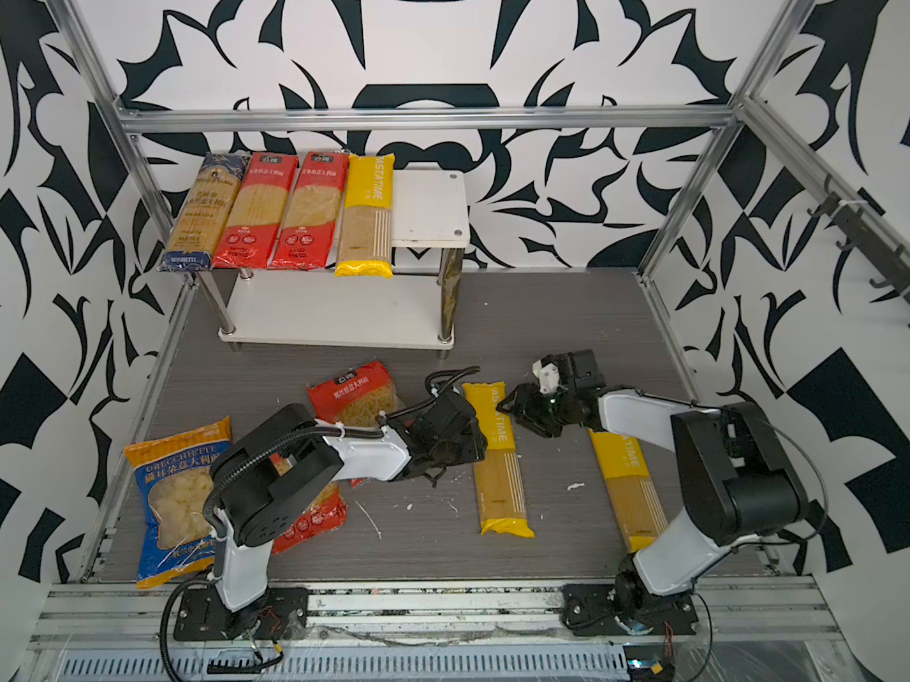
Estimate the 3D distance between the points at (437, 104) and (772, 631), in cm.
105.0
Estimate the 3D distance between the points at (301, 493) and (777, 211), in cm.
94.0
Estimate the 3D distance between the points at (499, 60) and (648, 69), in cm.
27.9
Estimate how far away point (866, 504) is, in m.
0.702
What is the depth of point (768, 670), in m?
0.709
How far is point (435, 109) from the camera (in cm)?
95.8
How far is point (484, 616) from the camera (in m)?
0.767
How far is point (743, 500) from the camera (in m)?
0.473
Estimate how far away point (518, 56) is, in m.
0.888
